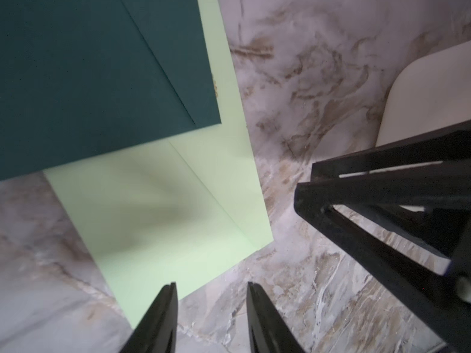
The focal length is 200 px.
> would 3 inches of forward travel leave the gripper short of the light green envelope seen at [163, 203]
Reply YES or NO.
NO
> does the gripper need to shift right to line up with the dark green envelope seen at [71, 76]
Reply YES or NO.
NO
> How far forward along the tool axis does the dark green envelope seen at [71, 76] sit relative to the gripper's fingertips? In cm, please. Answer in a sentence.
Measured along the approach axis, the fingertips are short of the dark green envelope seen at [71, 76] by 3.7 centimetres.
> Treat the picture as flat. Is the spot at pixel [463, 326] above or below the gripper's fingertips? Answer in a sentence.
In the picture, the spot at pixel [463, 326] is below the gripper's fingertips.
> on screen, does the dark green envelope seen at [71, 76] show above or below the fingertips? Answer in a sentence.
The dark green envelope seen at [71, 76] appears above the fingertips in the picture.
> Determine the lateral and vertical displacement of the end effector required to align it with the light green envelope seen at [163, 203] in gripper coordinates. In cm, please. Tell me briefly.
Shift 2.9 centimetres left and 2.2 centimetres up.
